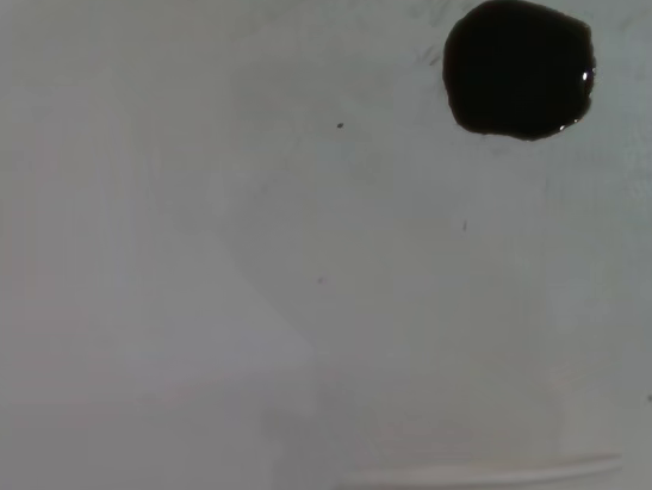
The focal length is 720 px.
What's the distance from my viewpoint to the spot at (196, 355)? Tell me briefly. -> It's roughly 302 mm from the lens.
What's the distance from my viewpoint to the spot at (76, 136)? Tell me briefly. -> It's roughly 346 mm from the lens.
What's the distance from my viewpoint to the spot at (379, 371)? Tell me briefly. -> It's roughly 278 mm from the lens.
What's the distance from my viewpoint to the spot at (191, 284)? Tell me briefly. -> It's roughly 310 mm from the lens.
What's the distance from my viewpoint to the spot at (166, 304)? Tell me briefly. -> It's roughly 312 mm from the lens.
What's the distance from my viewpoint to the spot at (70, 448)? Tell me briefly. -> It's roughly 308 mm from the lens.
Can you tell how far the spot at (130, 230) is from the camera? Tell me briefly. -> The depth is 325 mm.
